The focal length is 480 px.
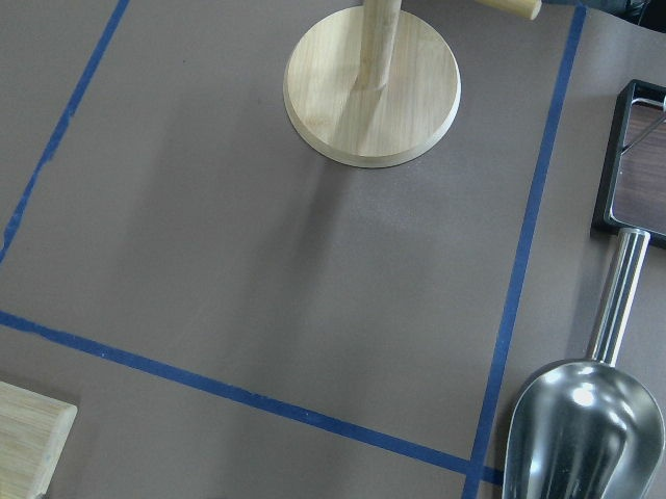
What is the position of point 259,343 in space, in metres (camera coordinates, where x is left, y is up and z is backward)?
(0.057, -0.073, -0.368)

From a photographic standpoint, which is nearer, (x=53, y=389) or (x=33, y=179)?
(x=53, y=389)

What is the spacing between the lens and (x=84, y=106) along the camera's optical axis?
1.370 ft

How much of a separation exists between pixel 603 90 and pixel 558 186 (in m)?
0.100

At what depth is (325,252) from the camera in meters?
0.384

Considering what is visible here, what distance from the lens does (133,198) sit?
397 mm

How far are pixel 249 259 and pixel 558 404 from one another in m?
0.246

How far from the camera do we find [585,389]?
0.319 metres

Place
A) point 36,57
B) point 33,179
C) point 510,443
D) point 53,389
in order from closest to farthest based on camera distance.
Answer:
1. point 510,443
2. point 53,389
3. point 33,179
4. point 36,57

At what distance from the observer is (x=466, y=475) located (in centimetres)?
34.4

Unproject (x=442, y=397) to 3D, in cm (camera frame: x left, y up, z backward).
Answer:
(-8.0, -11.1, -35.6)

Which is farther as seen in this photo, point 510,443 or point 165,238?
point 165,238

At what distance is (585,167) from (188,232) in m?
0.330

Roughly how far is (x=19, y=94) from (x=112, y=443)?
1.016ft

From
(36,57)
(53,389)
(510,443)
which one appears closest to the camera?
(510,443)

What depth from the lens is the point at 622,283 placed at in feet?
1.061

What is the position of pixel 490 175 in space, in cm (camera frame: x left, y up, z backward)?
(-12.9, 6.0, -39.8)

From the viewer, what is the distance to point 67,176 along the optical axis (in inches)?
15.84

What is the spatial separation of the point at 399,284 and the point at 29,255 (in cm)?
29.7

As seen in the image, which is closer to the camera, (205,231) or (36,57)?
(205,231)

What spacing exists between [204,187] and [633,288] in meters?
0.327

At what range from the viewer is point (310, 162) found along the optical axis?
403mm

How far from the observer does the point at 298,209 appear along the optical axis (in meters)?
0.393
